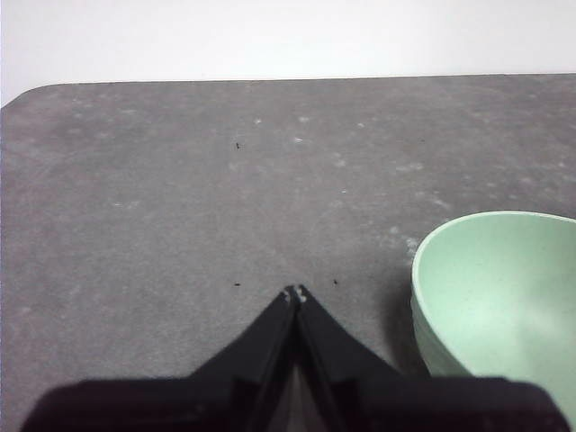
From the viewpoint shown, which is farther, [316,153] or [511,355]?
[316,153]

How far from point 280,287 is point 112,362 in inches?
4.72

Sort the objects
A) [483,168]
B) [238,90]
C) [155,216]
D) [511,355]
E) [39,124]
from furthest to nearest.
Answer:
[238,90] > [39,124] > [483,168] > [155,216] > [511,355]

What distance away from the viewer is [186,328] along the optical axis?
0.890 ft

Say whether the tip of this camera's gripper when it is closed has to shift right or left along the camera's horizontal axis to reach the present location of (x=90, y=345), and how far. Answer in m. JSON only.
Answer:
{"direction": "left", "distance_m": 0.129}

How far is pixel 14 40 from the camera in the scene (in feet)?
2.133

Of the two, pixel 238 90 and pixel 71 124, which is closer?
pixel 71 124

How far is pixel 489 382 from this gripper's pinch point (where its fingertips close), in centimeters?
8.1

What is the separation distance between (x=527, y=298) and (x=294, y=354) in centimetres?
21.2

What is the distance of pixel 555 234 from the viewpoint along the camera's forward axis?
0.253 m

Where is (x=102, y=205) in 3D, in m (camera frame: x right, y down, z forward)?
(-0.183, -0.010, 0.390)

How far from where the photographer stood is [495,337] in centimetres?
26.1

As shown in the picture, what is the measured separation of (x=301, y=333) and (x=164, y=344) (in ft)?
0.607

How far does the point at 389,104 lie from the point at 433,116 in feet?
0.240

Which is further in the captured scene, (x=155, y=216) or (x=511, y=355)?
(x=155, y=216)

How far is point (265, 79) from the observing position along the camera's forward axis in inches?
29.10

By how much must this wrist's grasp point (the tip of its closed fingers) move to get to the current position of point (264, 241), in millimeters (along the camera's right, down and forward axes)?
(-26, -5, 218)

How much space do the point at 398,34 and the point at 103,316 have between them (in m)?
0.666

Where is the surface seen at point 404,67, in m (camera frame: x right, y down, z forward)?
(0.202, -0.276, 0.757)

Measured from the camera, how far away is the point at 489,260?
0.263m

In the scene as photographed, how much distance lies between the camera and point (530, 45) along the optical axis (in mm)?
761

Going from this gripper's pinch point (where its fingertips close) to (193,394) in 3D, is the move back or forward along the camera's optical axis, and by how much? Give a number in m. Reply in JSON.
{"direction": "back", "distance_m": 0.078}

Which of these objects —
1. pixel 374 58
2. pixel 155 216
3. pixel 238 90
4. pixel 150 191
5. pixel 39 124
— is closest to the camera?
pixel 155 216

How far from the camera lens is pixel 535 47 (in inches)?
30.11

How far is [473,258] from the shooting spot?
0.260 m

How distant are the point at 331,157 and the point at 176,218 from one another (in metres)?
0.203

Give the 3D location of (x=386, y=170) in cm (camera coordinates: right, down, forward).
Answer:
(10.3, -5.2, 46.2)
